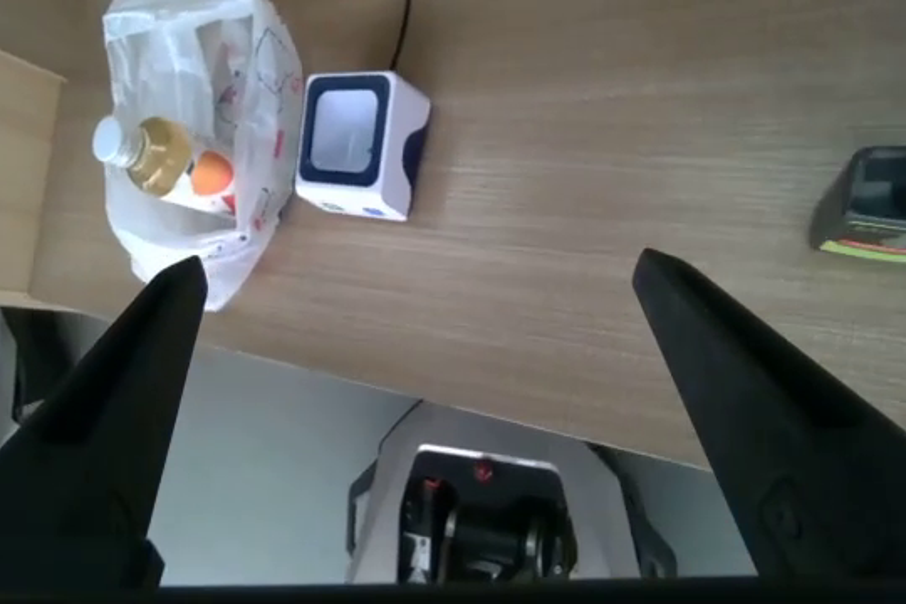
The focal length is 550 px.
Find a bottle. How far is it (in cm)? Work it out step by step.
Location: (180, 170)
Opposite edges: (154, 195), (183, 126)
Size in the image = √((183 − 154)² + (195 − 126)²) = 75 px
Actual size ≈ 6.5 cm
Depth = focal length × actual size ÷ size in the image = 550 × 6.5 ÷ 75 = 47.7 cm
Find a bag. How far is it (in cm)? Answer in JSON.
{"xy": [202, 52], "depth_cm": 60.0}
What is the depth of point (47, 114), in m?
0.799
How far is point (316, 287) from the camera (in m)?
0.526
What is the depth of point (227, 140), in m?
0.610
